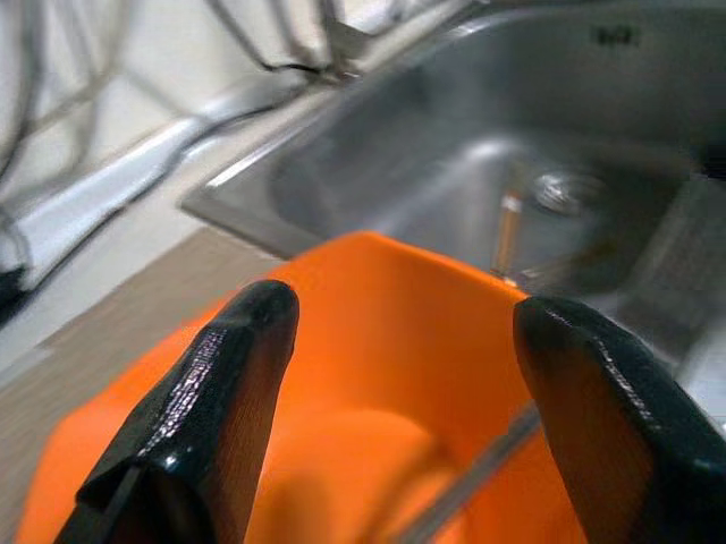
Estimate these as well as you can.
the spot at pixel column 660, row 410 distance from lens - 61 mm
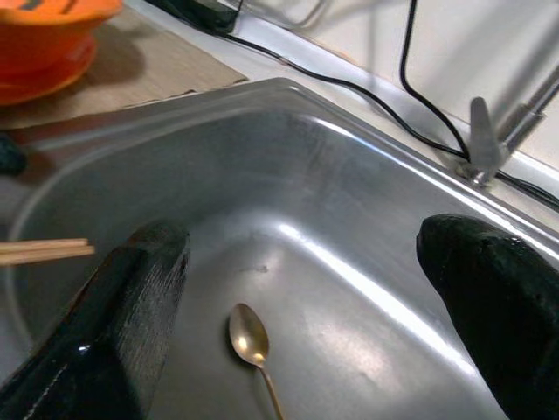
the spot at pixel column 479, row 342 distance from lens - 79 mm
